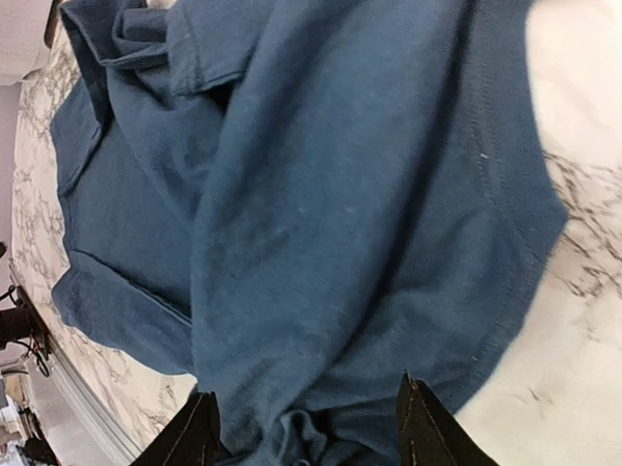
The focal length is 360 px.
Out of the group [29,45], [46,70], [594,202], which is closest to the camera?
[594,202]

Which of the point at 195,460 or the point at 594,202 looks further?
the point at 594,202

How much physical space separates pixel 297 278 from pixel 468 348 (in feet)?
0.254

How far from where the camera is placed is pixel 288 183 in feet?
0.441

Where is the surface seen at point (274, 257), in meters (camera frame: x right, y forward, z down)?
(-0.014, 0.141, 0.010)

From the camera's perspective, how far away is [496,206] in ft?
0.408

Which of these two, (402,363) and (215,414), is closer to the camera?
(215,414)

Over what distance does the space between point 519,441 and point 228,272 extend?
0.155 meters

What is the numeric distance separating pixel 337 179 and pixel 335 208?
1.0 cm

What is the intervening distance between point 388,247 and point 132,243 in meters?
0.211

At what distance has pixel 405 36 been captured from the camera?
11.8cm

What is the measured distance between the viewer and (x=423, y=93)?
11.7 centimetres

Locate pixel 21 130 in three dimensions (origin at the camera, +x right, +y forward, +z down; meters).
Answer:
(-0.545, 0.500, -0.194)

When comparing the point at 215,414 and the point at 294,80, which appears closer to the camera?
the point at 215,414

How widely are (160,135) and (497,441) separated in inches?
8.78

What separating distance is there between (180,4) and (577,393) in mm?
270

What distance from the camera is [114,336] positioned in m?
0.279

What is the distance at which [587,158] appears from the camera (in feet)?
0.356

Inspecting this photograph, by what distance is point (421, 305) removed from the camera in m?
0.138

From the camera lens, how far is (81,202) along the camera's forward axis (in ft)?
1.031

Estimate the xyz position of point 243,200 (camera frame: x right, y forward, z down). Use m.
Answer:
(-0.026, 0.137, -0.013)

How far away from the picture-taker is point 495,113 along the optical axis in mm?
121

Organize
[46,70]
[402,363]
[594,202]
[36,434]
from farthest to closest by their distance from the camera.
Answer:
[36,434]
[46,70]
[402,363]
[594,202]
